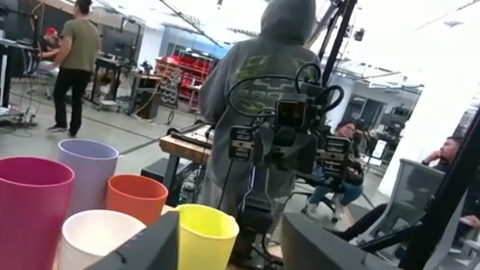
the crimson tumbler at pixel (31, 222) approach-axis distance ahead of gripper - 166 mm.
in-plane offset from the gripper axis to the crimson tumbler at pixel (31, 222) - Left 176 mm, down 90 mm.
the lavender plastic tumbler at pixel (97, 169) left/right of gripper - Left.
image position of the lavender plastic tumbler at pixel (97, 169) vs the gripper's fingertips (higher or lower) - Higher.
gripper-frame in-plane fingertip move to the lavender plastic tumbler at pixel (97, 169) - Left 148 mm, down 77 mm.
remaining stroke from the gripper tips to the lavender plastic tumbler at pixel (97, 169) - 278 mm.
